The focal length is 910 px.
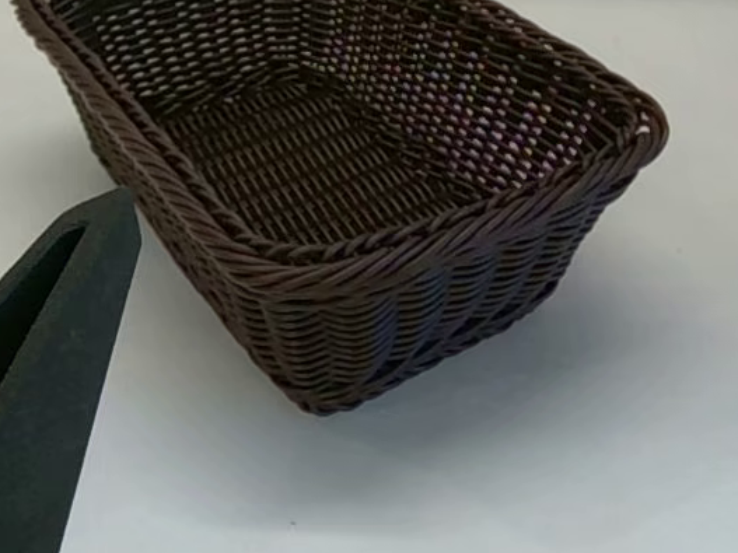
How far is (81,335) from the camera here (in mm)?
103

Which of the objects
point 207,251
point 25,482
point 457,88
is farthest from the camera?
point 457,88

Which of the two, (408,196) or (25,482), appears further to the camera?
(408,196)

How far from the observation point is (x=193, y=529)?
1.050ft

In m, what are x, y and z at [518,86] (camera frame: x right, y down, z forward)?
(0.070, -0.089, 0.415)

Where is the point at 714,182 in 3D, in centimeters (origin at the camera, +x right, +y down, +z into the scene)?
(18.3, -5.0, 46.9)

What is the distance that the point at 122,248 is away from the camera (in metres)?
0.115

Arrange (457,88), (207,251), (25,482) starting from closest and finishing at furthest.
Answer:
1. (25,482)
2. (207,251)
3. (457,88)

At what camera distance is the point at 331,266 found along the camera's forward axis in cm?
29.0

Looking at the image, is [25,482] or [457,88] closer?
[25,482]

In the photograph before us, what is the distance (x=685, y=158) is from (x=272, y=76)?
24.4cm

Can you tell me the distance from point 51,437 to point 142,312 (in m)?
0.313

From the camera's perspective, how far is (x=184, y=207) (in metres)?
0.316

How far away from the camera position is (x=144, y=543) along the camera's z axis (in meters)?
0.316

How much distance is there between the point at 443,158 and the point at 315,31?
128mm

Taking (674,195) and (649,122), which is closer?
(649,122)

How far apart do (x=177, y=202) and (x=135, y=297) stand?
10.2cm

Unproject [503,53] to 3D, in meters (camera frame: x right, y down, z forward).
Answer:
(0.063, -0.105, 0.419)

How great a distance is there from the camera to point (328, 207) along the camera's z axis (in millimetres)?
453

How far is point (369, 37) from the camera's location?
1.646 feet

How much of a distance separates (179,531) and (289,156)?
0.747 feet

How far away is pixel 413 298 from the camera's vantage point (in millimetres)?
320

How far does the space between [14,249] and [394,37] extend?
22.2 cm
